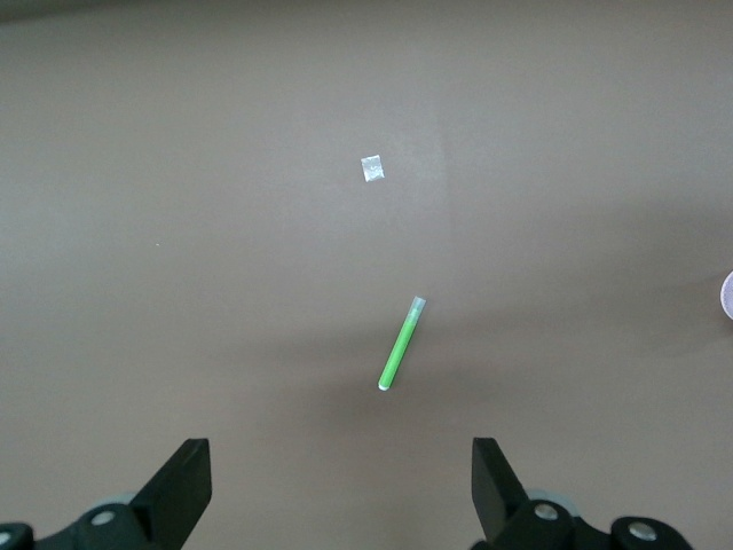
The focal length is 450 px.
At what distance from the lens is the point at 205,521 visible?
2.041 ft

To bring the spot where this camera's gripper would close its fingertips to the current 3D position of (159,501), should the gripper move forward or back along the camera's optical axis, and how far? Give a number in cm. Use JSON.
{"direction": "back", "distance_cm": 4.9}

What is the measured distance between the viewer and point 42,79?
551 millimetres

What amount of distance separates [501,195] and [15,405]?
71.3 cm

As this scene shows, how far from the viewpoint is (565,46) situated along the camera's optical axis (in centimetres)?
51.5

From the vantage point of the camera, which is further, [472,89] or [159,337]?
[159,337]

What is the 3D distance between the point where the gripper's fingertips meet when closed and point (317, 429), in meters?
0.455

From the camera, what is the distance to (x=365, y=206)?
1.810 ft

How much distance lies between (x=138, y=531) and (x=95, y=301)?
22.81 inches

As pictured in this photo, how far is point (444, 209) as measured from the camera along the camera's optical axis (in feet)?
1.795

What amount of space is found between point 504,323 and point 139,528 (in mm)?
513

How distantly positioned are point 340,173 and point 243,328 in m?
0.236

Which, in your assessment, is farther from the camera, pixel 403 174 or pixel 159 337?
pixel 159 337

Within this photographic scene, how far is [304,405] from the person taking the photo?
1.937 feet

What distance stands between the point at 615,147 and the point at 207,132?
0.497m

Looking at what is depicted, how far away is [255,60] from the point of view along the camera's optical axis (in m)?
0.534

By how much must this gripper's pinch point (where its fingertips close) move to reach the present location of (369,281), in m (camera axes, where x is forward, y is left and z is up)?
(0.400, -0.009, 0.061)

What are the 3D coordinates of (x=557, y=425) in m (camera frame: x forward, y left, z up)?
(0.577, -0.245, -0.190)

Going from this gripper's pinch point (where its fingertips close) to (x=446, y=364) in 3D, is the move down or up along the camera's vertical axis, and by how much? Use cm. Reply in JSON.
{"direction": "down", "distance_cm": 4.7}

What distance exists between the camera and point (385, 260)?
0.559 m

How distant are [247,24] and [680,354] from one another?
0.674 meters

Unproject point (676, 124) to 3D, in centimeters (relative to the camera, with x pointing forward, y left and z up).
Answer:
(52.1, -36.2, 18.4)

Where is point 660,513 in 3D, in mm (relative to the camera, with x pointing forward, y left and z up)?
(585, -385, -311)

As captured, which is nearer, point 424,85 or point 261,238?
point 424,85

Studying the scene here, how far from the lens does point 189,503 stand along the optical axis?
0.440ft
